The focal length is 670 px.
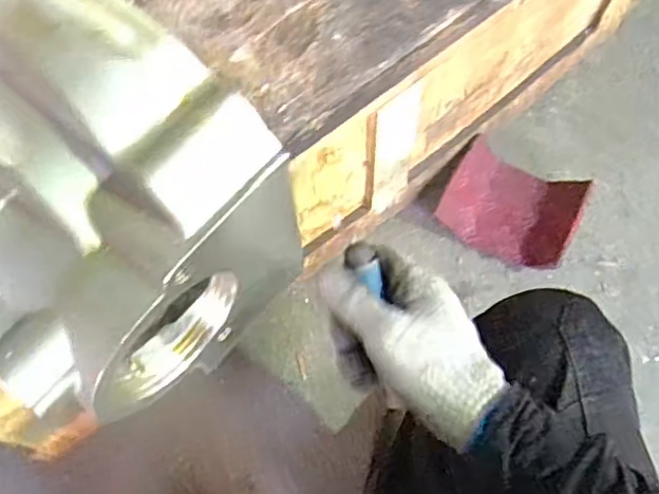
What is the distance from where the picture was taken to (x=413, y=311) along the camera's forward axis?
1.319 feet

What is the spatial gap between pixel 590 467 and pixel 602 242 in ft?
2.53

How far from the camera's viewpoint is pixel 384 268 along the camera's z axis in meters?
0.44

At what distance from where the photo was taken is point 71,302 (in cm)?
28.6

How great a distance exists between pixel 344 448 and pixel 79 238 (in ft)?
2.25

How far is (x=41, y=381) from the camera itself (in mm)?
281

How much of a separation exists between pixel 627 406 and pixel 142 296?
354 mm

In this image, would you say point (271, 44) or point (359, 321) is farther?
point (271, 44)

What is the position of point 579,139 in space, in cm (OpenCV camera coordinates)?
(42.9, -18.4, 115.8)

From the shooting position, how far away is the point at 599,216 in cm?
107.9

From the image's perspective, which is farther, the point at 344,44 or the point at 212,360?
the point at 212,360

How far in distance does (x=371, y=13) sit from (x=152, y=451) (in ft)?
2.14

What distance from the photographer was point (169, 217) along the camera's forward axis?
272 mm

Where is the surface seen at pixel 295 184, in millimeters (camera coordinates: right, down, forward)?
(-39, -72, 769)

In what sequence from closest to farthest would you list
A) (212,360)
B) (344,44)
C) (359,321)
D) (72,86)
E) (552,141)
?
(72,86) < (359,321) < (344,44) < (212,360) < (552,141)

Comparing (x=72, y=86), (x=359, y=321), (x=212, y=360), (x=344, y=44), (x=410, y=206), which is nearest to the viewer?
(x=72, y=86)

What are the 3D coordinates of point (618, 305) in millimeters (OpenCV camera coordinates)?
(447, 91, 1043)

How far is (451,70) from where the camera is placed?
829mm

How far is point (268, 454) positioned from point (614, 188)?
2.318 feet

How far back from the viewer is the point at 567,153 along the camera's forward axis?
1153 millimetres

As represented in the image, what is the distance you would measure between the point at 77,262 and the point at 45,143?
0.169 ft

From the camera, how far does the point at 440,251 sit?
3.463ft

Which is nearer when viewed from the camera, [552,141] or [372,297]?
[372,297]
